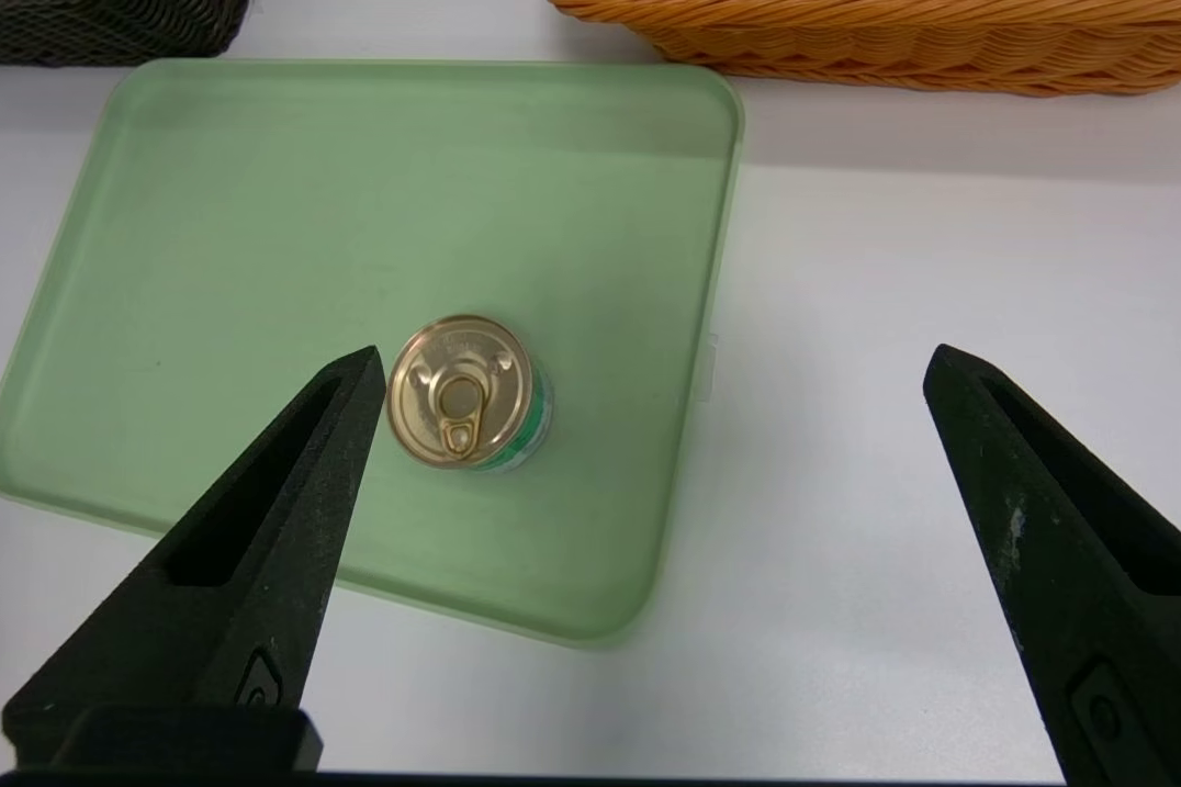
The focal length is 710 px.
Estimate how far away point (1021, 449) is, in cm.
9.1
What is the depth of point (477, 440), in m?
0.289
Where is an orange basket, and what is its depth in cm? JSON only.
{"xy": [1036, 47], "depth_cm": 26.7}
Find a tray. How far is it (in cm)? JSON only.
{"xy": [324, 201], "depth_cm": 38.3}
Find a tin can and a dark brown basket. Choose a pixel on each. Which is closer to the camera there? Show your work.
Tin can: pixel (470, 391), depth ~ 29.7 cm
Dark brown basket: pixel (138, 36), depth ~ 39.7 cm
Comparison: 29.7 < 39.7
Closer to the camera: tin can
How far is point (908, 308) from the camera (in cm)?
29.9
